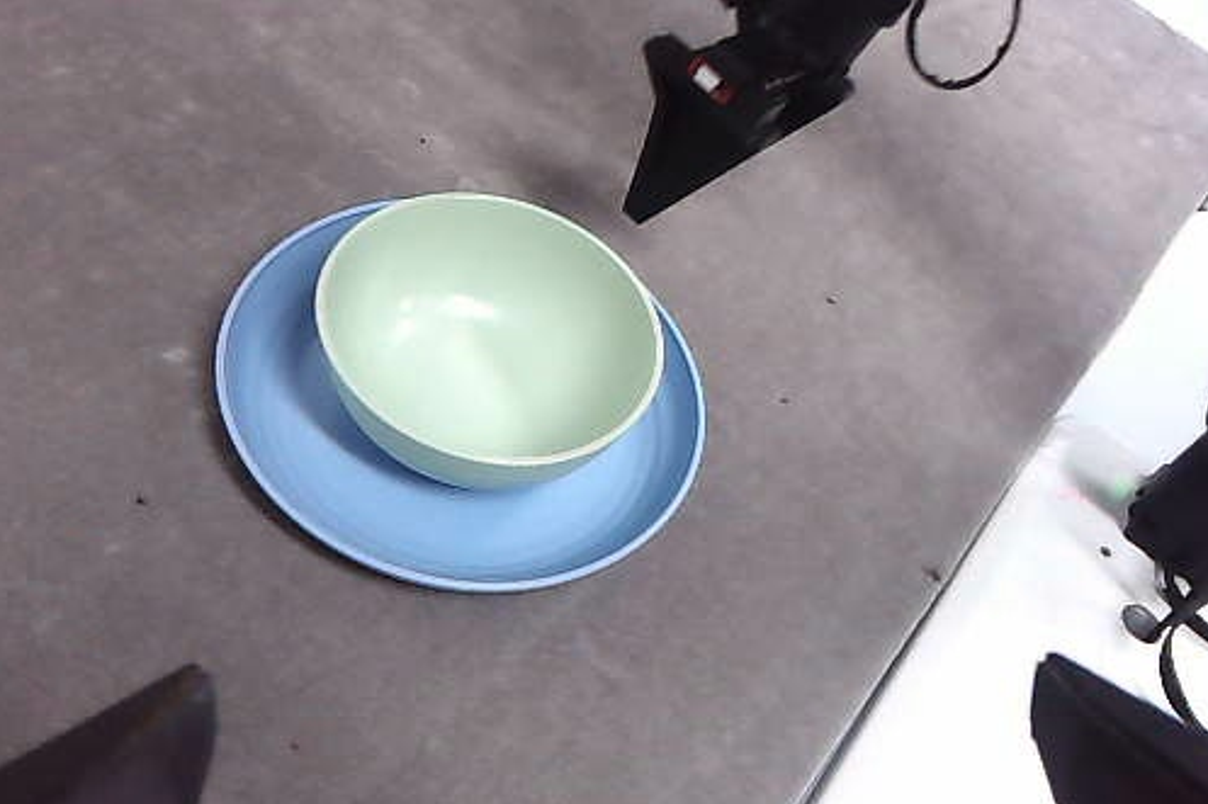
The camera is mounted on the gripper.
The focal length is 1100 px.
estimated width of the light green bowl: 13.8 centimetres
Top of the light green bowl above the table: 5.5 centimetres
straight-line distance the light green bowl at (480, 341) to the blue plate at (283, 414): 9.1 centimetres
